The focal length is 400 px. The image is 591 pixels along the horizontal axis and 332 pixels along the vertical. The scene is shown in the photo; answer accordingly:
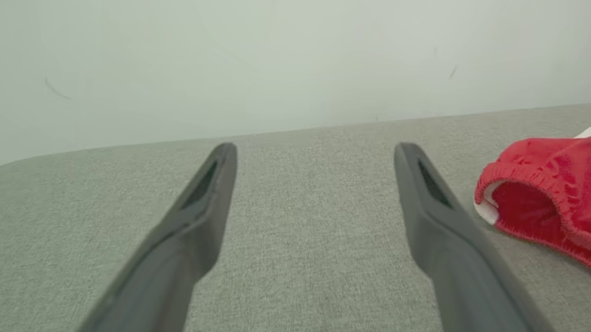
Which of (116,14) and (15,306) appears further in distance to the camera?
(116,14)

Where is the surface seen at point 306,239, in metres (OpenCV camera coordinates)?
(0.007, 0.046, 0.262)

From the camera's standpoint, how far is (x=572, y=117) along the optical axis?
41.1cm

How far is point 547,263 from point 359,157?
16.3 cm

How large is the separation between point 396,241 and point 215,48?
372 millimetres

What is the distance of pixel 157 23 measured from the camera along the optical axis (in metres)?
0.496

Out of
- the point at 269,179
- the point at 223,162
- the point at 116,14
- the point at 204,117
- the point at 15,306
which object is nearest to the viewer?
the point at 223,162

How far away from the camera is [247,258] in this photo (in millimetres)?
253

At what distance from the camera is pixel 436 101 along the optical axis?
1.927ft

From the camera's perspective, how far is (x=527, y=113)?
0.428 m

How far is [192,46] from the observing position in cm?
51.4

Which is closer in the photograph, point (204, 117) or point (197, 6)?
point (197, 6)

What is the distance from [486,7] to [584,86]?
22.5cm

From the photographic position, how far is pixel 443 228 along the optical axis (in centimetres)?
7.9

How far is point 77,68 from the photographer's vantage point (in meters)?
0.514

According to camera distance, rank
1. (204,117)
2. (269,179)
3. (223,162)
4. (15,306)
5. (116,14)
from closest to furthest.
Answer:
(223,162)
(15,306)
(269,179)
(116,14)
(204,117)

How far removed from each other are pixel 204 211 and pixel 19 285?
0.235m

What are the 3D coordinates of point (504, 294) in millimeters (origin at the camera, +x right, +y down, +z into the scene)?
(34, 21, 66)

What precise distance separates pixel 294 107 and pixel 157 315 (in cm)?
51.4

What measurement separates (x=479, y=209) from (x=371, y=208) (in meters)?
0.070

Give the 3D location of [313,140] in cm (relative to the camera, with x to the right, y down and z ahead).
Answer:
(1.7, -2.5, 39.1)

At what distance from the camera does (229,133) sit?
1.900 ft
